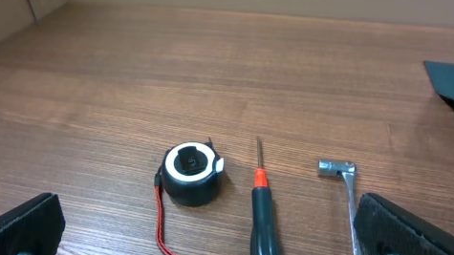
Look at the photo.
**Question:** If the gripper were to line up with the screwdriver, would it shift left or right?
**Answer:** Right.

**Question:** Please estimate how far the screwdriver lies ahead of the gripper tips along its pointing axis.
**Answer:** 3.4 in.

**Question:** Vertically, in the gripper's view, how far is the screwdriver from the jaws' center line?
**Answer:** Down by 4.9 in.

